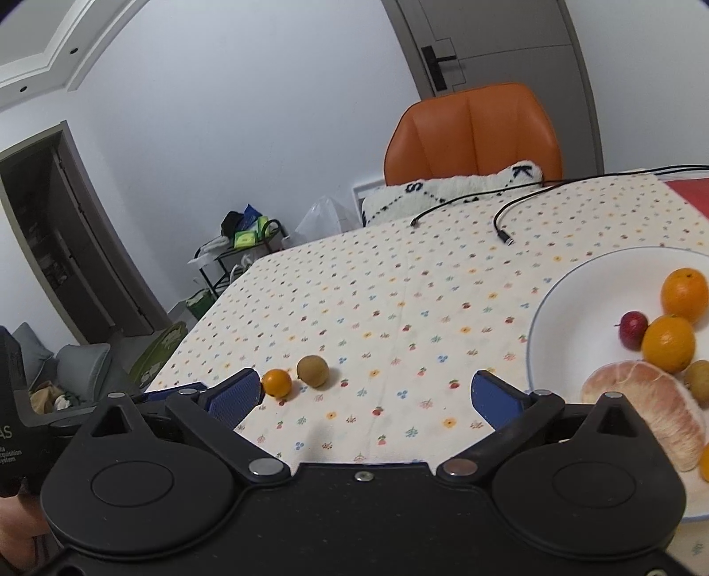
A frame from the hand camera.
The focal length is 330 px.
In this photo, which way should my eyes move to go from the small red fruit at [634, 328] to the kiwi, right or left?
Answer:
Left
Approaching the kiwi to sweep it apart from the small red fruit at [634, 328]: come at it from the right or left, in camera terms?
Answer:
Right
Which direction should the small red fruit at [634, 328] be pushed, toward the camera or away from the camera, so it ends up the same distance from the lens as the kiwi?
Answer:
Away from the camera
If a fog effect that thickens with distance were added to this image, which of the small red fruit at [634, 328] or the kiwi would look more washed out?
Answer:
The kiwi
